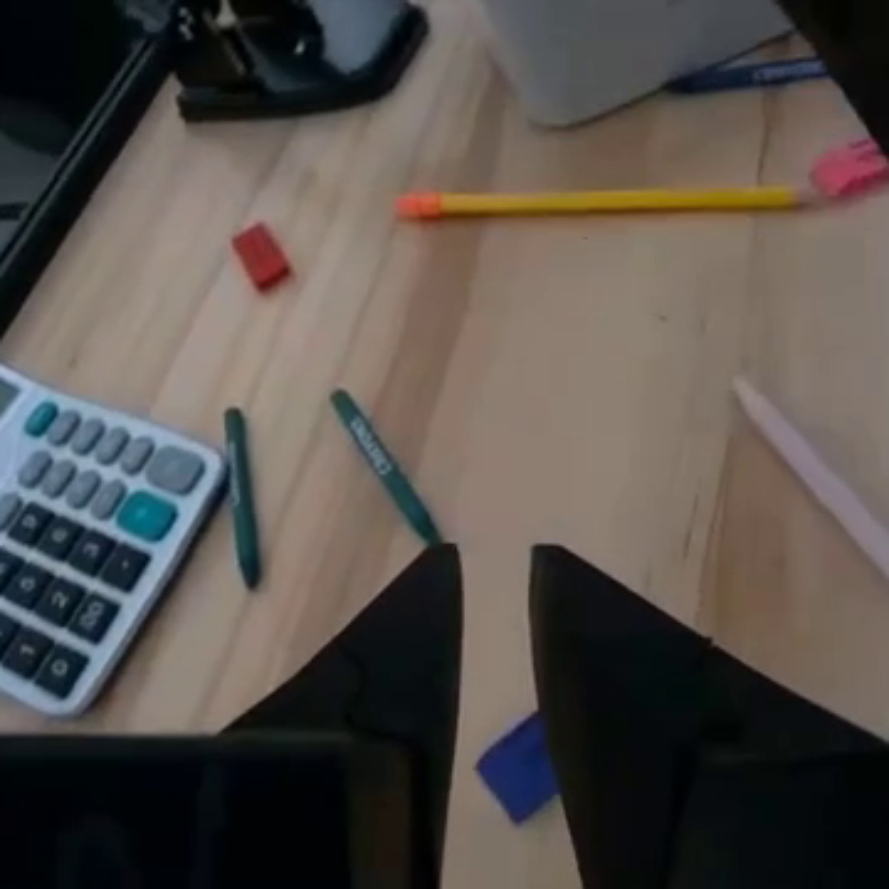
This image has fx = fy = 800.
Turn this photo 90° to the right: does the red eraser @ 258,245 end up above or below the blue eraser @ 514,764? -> Above
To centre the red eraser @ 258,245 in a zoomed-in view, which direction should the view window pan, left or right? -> Left
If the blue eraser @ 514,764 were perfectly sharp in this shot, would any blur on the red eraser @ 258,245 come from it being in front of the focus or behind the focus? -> Behind the focus
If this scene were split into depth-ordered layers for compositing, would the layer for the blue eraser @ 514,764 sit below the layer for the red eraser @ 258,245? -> No
